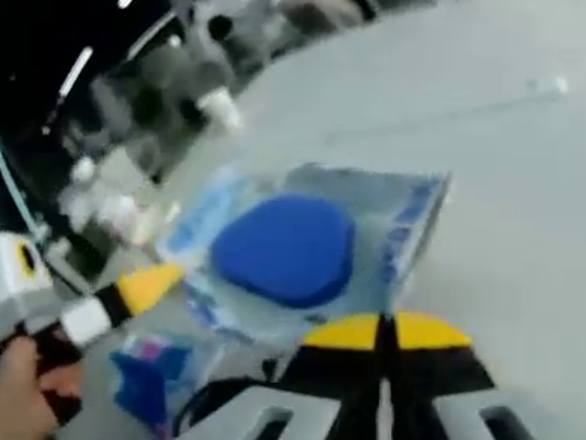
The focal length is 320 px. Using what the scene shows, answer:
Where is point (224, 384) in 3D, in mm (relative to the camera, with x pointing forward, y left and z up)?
(217, 58, -123)

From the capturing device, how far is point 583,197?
157 millimetres

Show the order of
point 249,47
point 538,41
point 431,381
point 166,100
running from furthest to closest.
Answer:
1. point 166,100
2. point 249,47
3. point 538,41
4. point 431,381

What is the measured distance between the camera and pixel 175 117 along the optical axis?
165.93 inches

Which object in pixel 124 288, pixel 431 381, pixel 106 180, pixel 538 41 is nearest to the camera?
pixel 431 381

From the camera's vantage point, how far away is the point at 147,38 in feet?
13.16

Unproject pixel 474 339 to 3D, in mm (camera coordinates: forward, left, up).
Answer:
(156, -99, -74)

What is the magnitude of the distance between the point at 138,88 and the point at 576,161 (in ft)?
16.20

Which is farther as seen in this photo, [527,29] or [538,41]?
[527,29]

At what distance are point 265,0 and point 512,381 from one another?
3671 mm

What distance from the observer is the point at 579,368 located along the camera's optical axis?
0.10m

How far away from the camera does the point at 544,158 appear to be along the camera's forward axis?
19.8cm

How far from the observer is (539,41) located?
11.83 inches

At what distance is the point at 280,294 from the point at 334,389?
0.321ft

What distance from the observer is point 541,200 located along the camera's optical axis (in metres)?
0.18

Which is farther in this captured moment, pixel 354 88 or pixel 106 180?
pixel 106 180

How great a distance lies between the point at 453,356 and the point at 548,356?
0.363 ft

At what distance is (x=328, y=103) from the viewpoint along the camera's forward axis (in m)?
0.49

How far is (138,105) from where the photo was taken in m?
4.06

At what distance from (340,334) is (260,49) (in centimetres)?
285.0

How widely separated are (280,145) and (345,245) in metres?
0.35

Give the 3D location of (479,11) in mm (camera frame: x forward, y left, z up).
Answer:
(478, -367, 433)

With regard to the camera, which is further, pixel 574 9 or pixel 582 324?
pixel 574 9
